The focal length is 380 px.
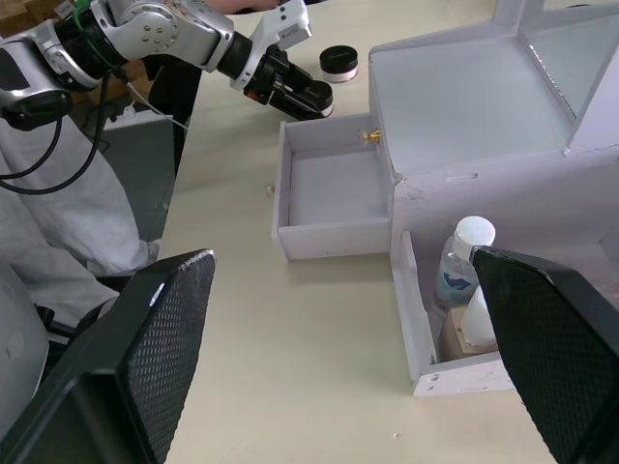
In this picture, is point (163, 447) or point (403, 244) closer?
point (163, 447)

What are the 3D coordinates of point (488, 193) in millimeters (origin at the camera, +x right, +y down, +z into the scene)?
(126, -24, 264)

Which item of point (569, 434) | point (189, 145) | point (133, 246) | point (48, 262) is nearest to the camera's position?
point (569, 434)

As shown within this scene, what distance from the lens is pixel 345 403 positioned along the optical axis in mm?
291

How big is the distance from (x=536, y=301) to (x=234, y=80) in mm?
406

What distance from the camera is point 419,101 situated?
29.4 cm

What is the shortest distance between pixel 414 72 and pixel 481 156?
109 mm

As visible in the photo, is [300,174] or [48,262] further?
[48,262]

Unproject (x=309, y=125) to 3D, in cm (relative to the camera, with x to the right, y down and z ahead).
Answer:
(0.1, -10.7, 39.3)

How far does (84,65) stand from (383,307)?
35.6cm

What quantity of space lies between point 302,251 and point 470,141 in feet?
0.556

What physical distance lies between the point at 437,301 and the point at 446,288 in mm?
25

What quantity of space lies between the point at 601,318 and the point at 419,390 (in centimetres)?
23.1

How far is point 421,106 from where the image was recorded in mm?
291

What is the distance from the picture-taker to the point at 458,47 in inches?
12.90

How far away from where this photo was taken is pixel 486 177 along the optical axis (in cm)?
25.1

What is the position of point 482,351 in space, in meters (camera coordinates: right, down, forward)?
(0.104, 0.074, 0.227)

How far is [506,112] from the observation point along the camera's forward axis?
10.65 inches

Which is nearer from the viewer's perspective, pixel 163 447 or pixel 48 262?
pixel 163 447

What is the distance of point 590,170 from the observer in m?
0.250

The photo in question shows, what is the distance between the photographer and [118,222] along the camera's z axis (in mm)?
1051

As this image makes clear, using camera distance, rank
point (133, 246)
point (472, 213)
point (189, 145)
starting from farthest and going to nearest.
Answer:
1. point (133, 246)
2. point (189, 145)
3. point (472, 213)

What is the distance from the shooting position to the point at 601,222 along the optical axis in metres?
0.294
